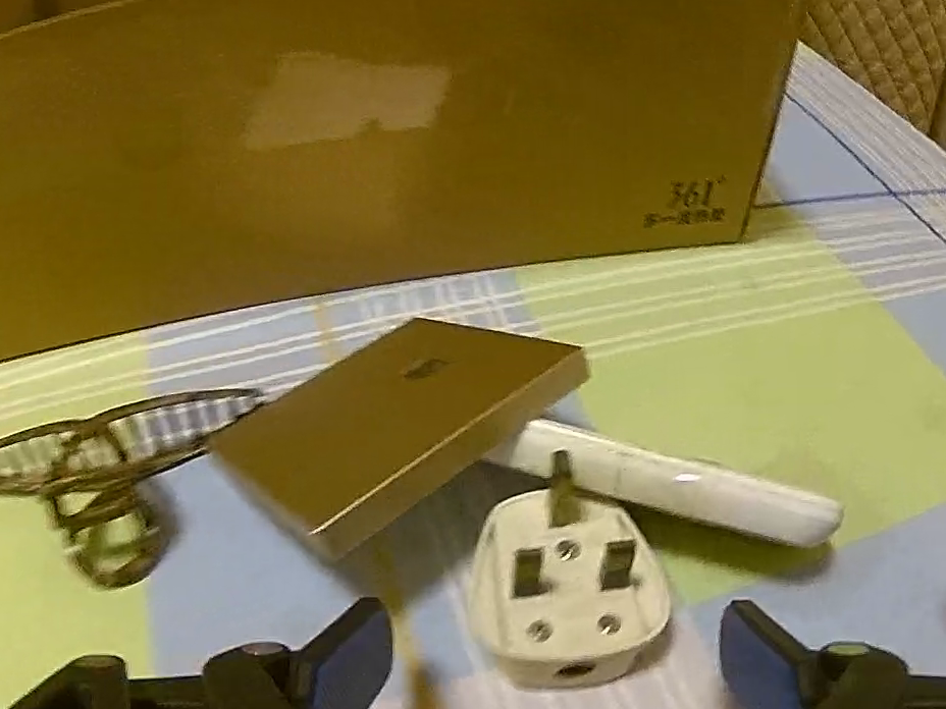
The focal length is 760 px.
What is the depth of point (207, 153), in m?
0.213
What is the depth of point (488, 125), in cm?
24.0
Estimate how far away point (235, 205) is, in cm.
23.2
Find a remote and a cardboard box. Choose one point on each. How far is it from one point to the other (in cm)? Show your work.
Remote: at (696, 490), depth: about 19.1 cm
Cardboard box: at (187, 104), depth: about 19.7 cm
Difference across the image: about 18.7 cm
Depth difference = 19.7 - 19.1 = 0.6 cm
Distance = sqrt(difference across the image^2 + depth difference^2) = sqrt(18.7^2 + 0.6^2) = 18.7 cm
